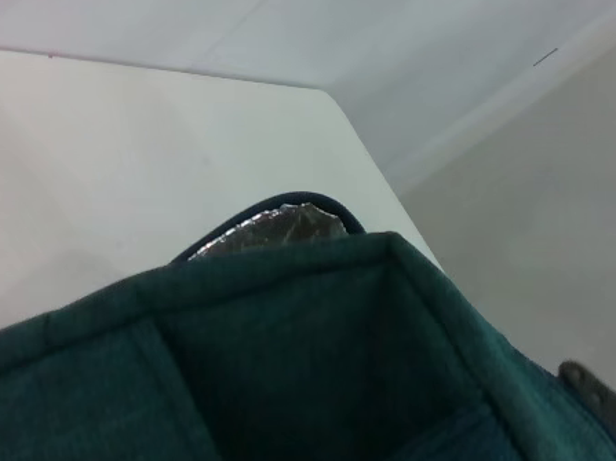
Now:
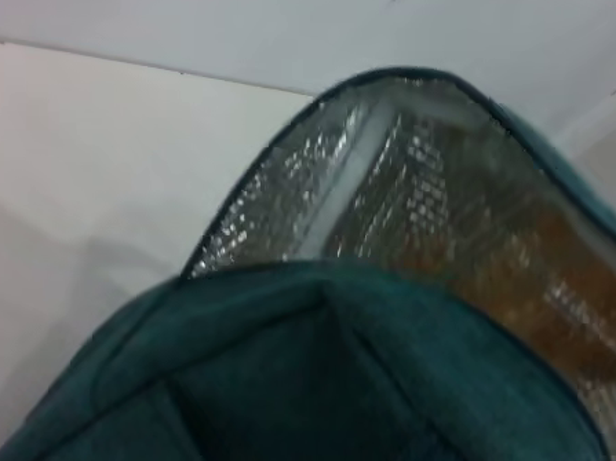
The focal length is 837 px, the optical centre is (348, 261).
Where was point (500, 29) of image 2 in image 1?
[406, 7]
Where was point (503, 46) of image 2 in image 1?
[411, 23]
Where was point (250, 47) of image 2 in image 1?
[126, 29]
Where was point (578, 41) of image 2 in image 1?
[491, 17]
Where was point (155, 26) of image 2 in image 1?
[12, 12]
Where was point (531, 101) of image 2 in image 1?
[448, 74]
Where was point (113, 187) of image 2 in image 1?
out of view
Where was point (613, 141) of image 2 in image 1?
[540, 109]
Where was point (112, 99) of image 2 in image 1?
out of view
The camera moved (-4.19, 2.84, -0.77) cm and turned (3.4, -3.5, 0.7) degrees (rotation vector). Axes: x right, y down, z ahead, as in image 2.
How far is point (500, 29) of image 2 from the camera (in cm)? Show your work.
Same point in image 1: (406, 7)
Lens distortion: small
With the camera's turn undone = (406, 7) rotated by (-3.4, 3.5, -0.7) degrees = (454, 58)
Parallax in x = 454 − 500 = -46 px
Pixels from centre = 454 − 348 = 106 px
Depth = (focal length × move right − pixels from centre × move ahead) ÷ parallax = (837 × (-4.19) − 106 × (-0.77)) ÷ (-46) = (-3507.03 − (-81.62)) ÷ (-46) = -3425.41 ÷ (-46) = 74.5 cm
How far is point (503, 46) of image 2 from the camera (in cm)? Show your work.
Same point in image 1: (411, 23)
Lens distortion: small
With the camera's turn undone = (411, 23) rotated by (-3.4, 3.5, -0.7) degrees = (459, 73)
Parallax in x = 459 − 503 = -44 px
Pixels from centre = 459 − 348 = 111 px
Depth = (focal length × move right − pixels from centre × move ahead) ÷ parallax = (837 × (-4.19) − 111 × (-0.77)) ÷ (-44) = (-3507.03 − (-85.47)) ÷ (-44) = -3421.56 ÷ (-44) = 77.8 cm
